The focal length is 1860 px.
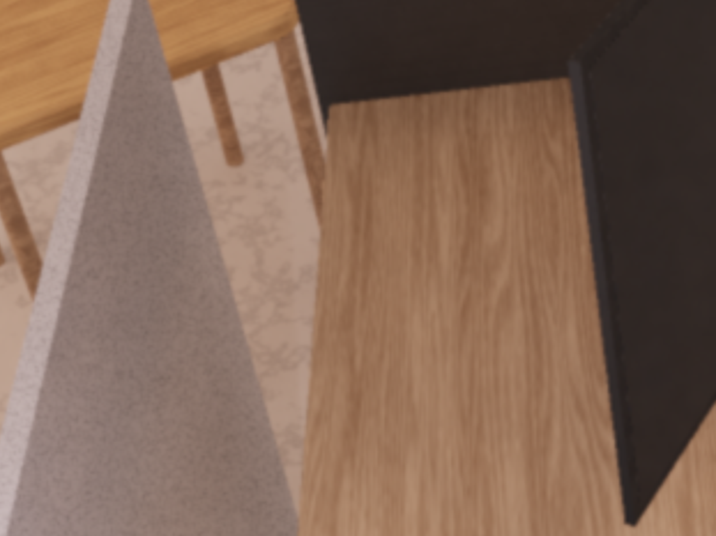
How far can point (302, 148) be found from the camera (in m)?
2.425

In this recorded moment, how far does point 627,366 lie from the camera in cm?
115.0

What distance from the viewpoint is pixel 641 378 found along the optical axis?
1.174m

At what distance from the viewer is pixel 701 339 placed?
124.6 cm

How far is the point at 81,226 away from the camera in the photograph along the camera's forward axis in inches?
57.19

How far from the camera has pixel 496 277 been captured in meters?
1.562
